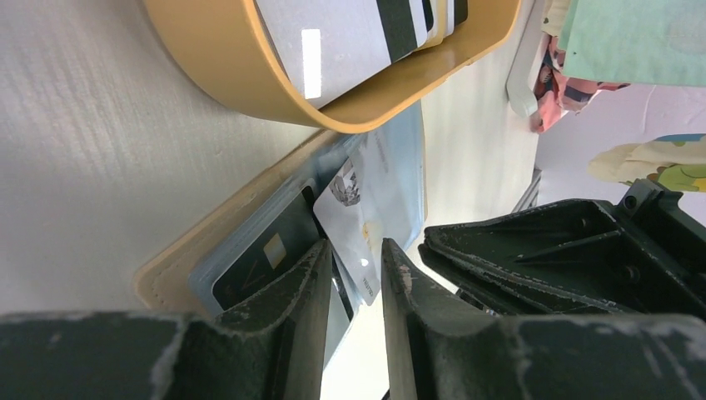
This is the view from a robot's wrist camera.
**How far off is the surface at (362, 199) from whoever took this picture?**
about 16.8 cm

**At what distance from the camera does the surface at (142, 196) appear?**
about 9.5 cm

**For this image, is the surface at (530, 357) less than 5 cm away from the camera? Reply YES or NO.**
YES

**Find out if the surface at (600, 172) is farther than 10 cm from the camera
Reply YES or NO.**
YES

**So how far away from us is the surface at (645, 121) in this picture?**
about 55.2 cm

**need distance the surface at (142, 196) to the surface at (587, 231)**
about 17.7 cm

